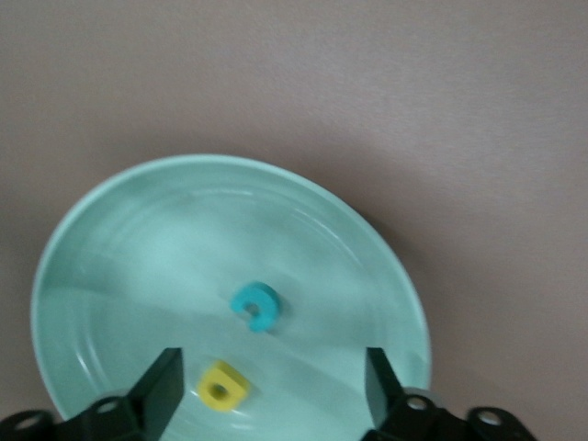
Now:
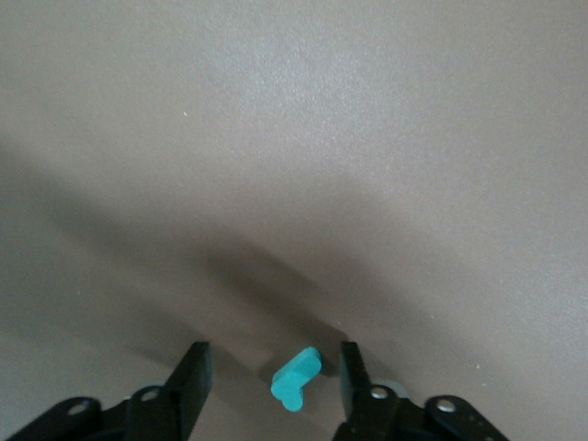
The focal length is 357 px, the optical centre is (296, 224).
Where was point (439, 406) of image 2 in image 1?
on the gripper
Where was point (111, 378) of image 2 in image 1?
out of view
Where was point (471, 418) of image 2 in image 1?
on the gripper
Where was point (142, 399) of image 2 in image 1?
on the gripper
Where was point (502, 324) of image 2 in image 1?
out of view
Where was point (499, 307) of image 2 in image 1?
out of view
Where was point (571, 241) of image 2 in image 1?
out of view
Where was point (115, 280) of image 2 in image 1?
out of view
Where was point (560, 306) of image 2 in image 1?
out of view
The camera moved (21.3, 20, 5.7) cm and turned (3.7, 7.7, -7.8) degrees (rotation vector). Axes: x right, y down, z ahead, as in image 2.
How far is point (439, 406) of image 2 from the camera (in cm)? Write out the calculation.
In image 1: it moves with the camera, so can't triangulate
Depth ≈ 10.4 cm
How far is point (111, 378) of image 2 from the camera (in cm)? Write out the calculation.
In image 1: out of view, so can't triangulate
Depth ≈ 15.8 cm
